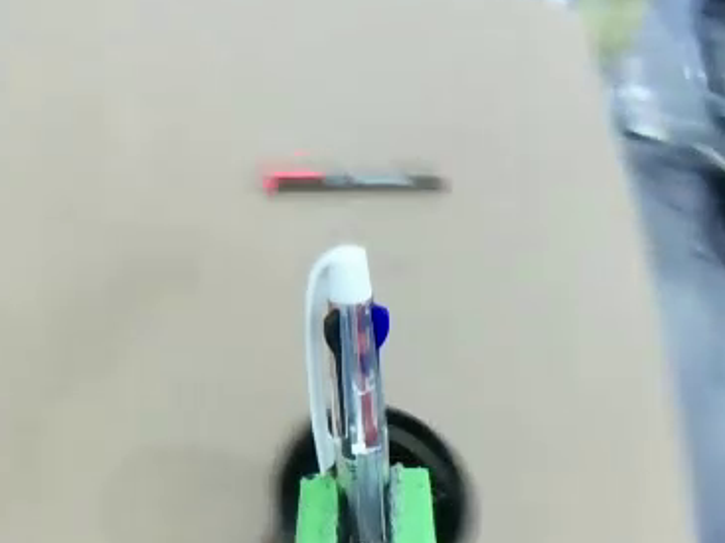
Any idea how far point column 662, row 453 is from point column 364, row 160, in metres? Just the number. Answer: 0.289
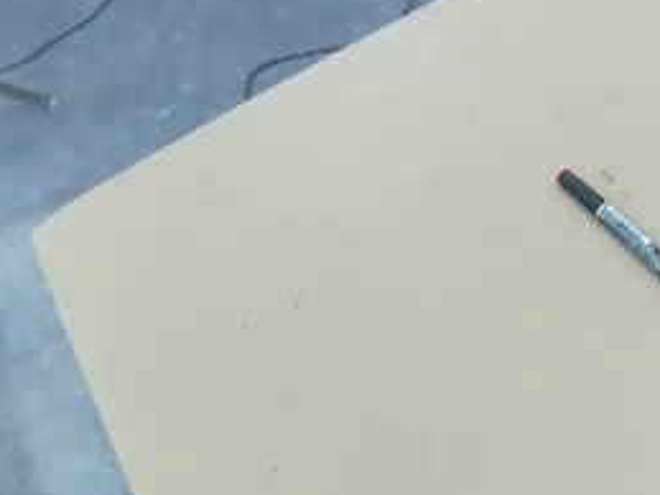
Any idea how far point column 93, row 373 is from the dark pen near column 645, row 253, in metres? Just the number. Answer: 0.320
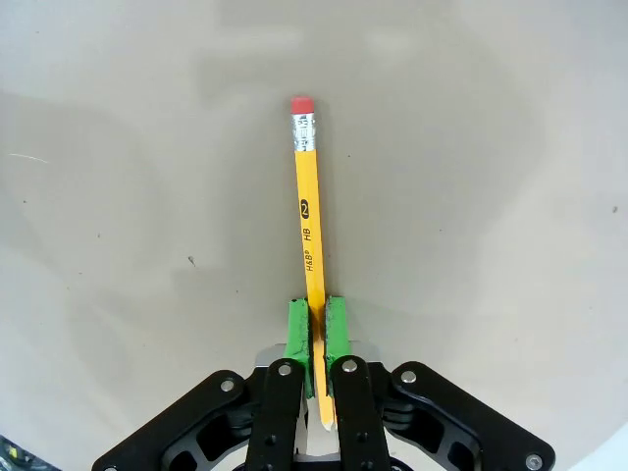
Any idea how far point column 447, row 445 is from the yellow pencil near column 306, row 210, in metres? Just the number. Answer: 0.088
